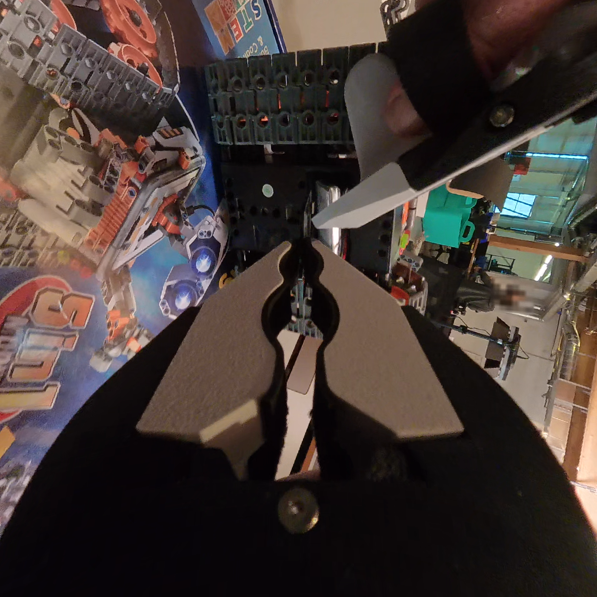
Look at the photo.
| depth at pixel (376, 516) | 5.1cm |
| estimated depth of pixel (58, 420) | 16.6cm |
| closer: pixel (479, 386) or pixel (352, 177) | Pixel (479, 386) |
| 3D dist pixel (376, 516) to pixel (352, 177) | 15.1cm |
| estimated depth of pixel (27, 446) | 15.8cm |
